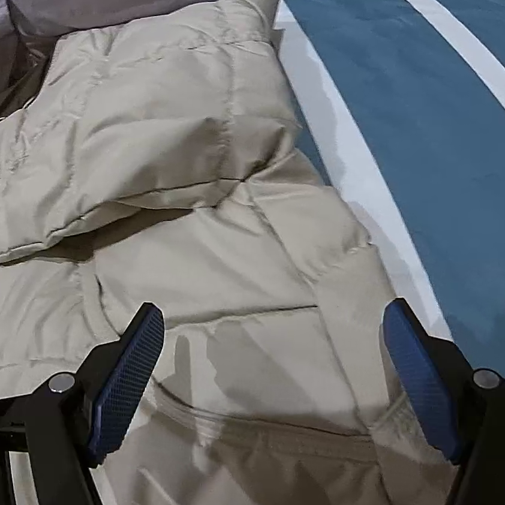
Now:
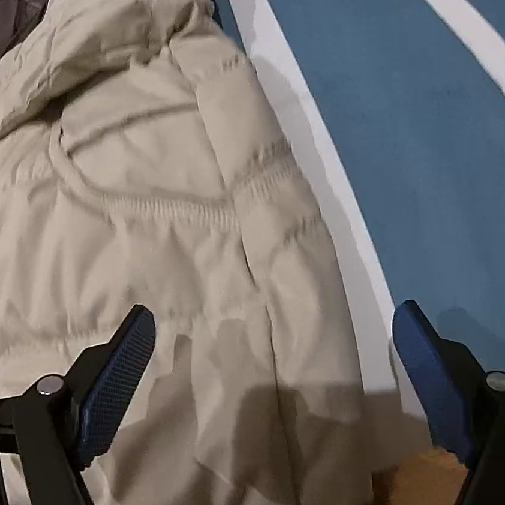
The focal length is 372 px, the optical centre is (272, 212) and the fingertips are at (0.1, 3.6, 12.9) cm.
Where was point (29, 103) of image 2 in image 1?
[51, 238]
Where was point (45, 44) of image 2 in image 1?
[64, 143]
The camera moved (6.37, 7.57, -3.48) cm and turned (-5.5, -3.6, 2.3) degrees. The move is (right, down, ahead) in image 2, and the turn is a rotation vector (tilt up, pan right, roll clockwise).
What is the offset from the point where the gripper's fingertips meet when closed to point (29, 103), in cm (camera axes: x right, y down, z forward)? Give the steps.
Match in image 1: (51, 238)
Lens distortion: too large to triangulate
Estimated depth: about 20.6 cm
Right of the camera: about -16.6 cm
Down from the camera: about -7.4 cm
Offset = (right, down, depth) - fingertips = (-16.6, -7.4, 20.6) - (0.1, 3.6, 12.9) = (-16.7, -11.0, 7.7) cm
Between the fingers? no
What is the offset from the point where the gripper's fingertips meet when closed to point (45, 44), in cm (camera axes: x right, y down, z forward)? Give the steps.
Match in image 1: (64, 143)
Lens distortion: too large to triangulate
Estimated depth: about 22.1 cm
Right of the camera: about -17.1 cm
Down from the camera: about -12.7 cm
Offset = (right, down, depth) - fingertips = (-17.1, -12.7, 22.1) - (0.1, 3.6, 12.9) = (-17.2, -16.3, 9.2) cm
Between the fingers? no
